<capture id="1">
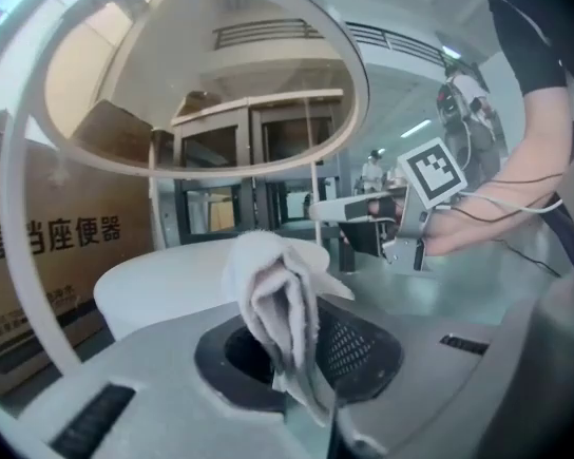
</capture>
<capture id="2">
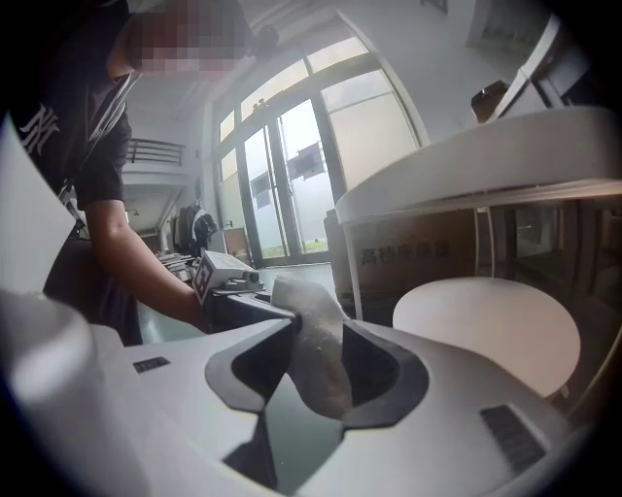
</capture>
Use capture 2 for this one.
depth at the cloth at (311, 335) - 5.9 inches
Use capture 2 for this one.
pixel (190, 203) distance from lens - 114.5 inches
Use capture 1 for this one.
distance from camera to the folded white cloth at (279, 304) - 3.4 inches
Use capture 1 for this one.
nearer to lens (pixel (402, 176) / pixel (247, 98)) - pixel (402, 176)
